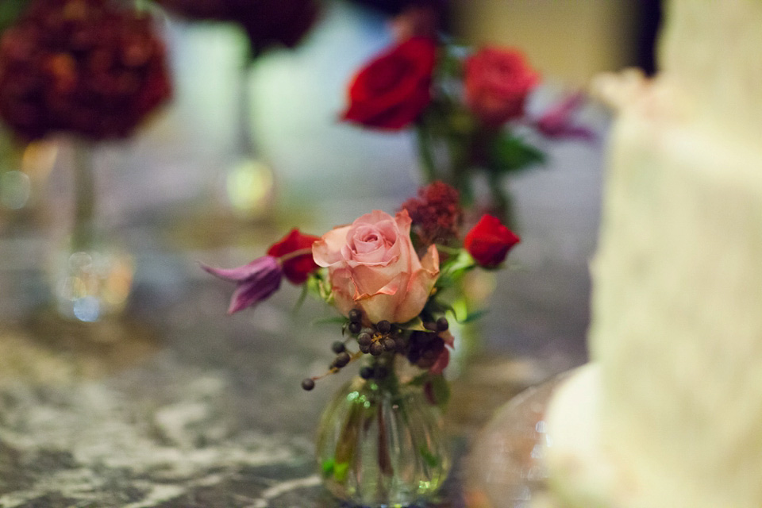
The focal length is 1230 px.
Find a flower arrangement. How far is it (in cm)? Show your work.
Position in the image: (383, 278)
Opposite edges: (231, 302), (505, 259)
Size in pixels = √((505 − 231)² + (302 − 259)²) = 277 px
Real size ≈ 13.5 cm
Depth = focal length × real size ÷ size in pixels = 1230 × 13.5 ÷ 277 = 59.9 cm
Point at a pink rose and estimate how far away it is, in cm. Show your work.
Position in the image: (377, 268)
Opposite edges: (323, 235), (426, 298)
Size in pixels = √((426 − 323)² + (298 − 235)²) = 121 px
Real size ≈ 5.8 cm
Depth = focal length × real size ÷ size in pixels = 1230 × 5.8 ÷ 121 = 59.0 cm
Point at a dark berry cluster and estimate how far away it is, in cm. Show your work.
Position in the image: (386, 344)
Opposite edges: (302, 382), (448, 327)
Size in pixels = √((448 − 302)² + (382 − 327)²) = 156 px
Real size ≈ 7.6 cm
Depth = focal length × real size ÷ size in pixels = 1230 × 7.6 ÷ 156 = 59.9 cm
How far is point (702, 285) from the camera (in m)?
0.67
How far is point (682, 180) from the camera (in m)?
0.69
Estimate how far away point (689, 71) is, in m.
0.71
